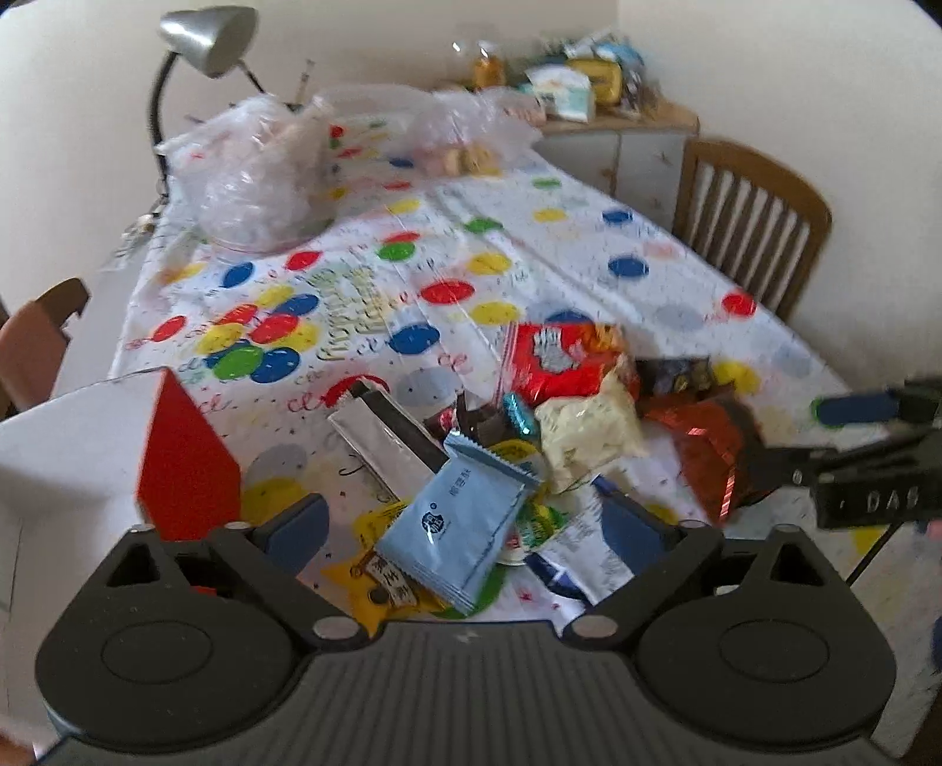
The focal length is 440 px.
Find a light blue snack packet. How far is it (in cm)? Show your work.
Pixel: (446, 541)
Opposite edges: (419, 492), (501, 546)
Size in pixels = sqrt((501 - 419)^2 + (546 - 492)^2) = 98 px
Actual size: about 5.3 cm
Depth = focal length * actual size / size in pixels = 440 * 5.3 / 98 = 23.8 cm
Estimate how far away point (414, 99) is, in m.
0.516
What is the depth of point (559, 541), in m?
0.232
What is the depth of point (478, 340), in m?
0.369
